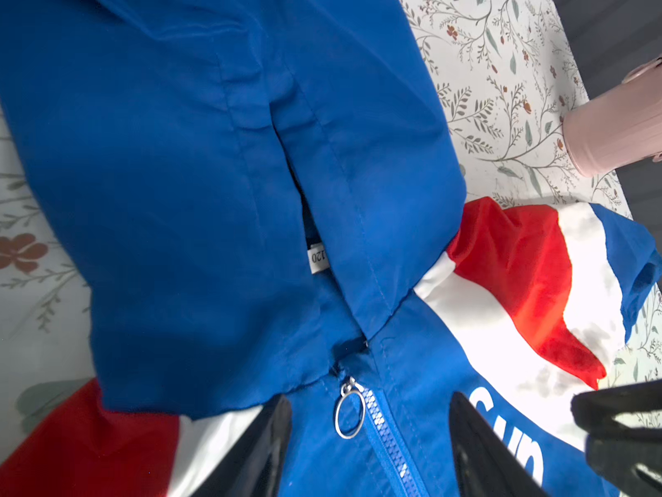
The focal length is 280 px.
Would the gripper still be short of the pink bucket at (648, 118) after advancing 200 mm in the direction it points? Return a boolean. True
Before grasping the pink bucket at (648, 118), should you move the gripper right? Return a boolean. True
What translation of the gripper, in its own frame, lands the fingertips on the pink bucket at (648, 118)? 310 mm to the right; 69 mm up; 269 mm forward
